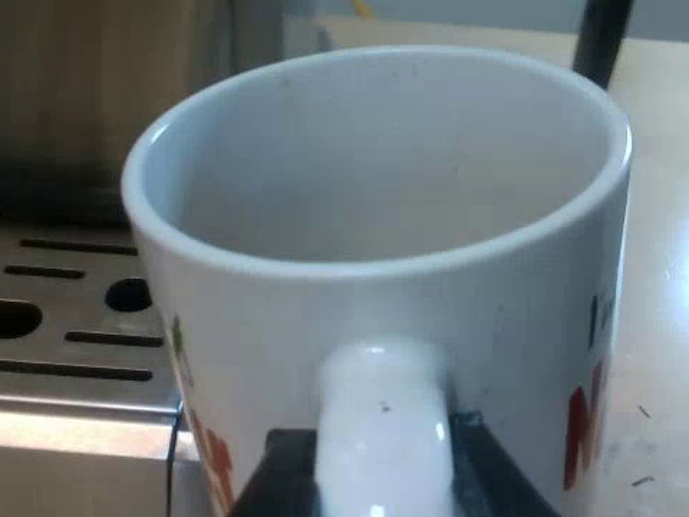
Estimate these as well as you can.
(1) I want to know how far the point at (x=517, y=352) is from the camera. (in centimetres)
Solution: approximately 12.9 centimetres
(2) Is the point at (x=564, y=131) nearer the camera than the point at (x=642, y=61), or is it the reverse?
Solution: the point at (x=564, y=131)
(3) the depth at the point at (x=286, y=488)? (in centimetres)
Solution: approximately 9.2 centimetres
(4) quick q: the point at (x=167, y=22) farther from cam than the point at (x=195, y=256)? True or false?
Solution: true
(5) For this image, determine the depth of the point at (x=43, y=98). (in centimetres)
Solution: approximately 34.8 centimetres
